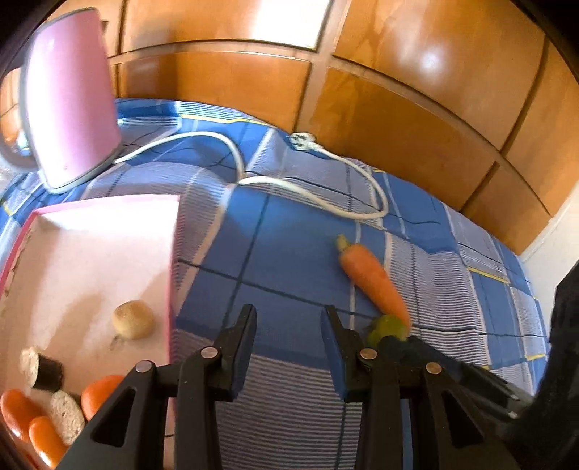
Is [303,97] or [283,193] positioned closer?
[283,193]

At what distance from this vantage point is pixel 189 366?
0.067 metres

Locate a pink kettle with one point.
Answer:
(69, 109)

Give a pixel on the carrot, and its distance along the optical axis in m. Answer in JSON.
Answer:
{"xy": [373, 278], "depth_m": 0.176}

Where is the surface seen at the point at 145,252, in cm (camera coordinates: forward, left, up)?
(15.3, 11.4, 0.0)

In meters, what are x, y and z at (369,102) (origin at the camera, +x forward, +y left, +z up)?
(0.269, -0.127, 0.231)

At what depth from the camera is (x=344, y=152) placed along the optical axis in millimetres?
342

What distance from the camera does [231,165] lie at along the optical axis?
0.848ft

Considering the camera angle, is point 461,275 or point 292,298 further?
point 461,275

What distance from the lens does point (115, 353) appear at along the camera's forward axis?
0.102 metres

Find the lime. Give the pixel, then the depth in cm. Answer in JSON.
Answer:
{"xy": [385, 327], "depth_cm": 14.6}

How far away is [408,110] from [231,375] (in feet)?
1.292

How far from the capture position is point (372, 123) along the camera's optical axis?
0.295 metres

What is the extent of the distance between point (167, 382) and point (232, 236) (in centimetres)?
14.2

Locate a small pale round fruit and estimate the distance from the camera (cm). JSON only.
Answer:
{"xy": [132, 320], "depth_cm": 10.4}

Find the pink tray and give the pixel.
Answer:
(91,260)

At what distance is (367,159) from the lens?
1.129 ft

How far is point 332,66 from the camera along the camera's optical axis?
0.783 feet

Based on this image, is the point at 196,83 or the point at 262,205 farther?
the point at 196,83

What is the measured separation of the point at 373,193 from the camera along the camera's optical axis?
0.288 metres

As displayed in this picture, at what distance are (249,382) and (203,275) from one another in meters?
0.086

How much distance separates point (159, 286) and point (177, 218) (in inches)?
2.05
